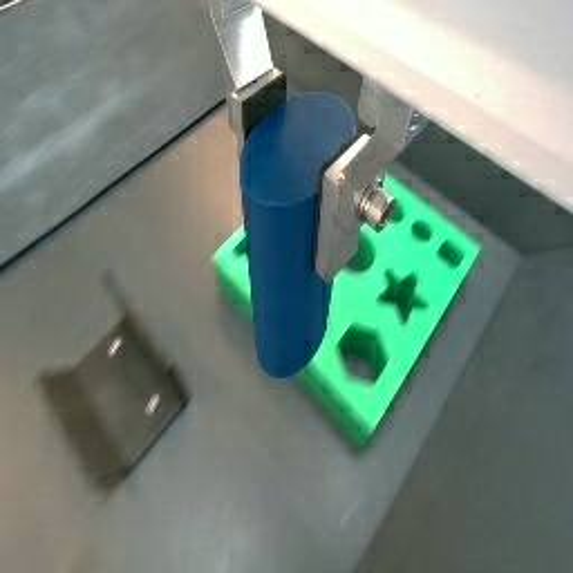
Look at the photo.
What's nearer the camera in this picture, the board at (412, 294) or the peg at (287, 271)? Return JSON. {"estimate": "peg"}
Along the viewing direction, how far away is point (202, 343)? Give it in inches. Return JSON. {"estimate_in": 16.6}
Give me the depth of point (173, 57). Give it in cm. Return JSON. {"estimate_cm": 56.6}
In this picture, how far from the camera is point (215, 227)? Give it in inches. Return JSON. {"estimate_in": 19.6}
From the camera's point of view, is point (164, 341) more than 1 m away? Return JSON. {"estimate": false}
